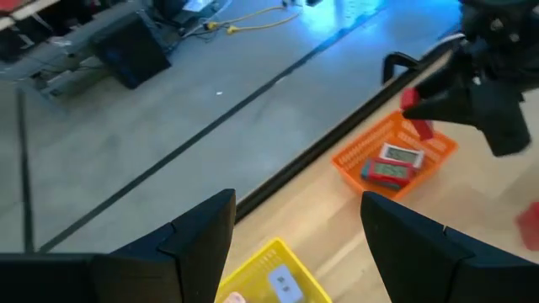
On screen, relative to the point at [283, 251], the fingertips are higher.
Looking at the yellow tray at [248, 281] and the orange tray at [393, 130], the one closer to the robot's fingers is the yellow tray.
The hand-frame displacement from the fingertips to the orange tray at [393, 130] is 20.2cm to the right, 6.9cm down and 36.6cm forward.
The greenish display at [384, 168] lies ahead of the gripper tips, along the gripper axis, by 29.7cm.
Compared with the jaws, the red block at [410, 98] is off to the right.
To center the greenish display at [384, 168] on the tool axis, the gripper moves 16.5cm to the right and 11.1cm down.
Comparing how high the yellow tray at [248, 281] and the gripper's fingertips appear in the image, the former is lower.
